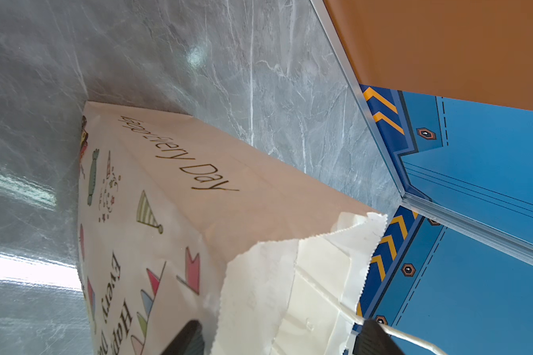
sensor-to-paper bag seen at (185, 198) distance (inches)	5
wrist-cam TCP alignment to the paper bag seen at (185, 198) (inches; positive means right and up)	-2, 1
